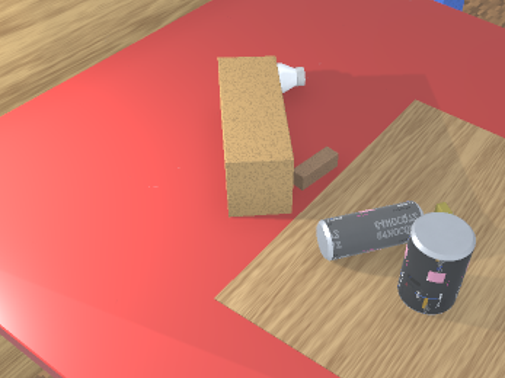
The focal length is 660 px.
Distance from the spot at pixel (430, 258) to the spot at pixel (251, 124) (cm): 31.0
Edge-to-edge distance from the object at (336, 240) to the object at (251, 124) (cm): 5.8
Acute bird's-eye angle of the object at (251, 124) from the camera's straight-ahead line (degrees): 4
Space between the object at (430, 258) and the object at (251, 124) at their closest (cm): 17.7
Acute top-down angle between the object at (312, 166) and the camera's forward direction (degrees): 47
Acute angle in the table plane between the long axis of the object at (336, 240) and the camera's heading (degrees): 75
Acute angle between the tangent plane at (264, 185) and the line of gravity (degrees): 0
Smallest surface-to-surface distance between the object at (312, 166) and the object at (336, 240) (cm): 9.3
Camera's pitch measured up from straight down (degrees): 46
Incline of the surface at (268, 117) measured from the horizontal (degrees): 0
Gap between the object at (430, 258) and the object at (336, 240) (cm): 3.2
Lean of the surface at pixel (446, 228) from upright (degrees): 90
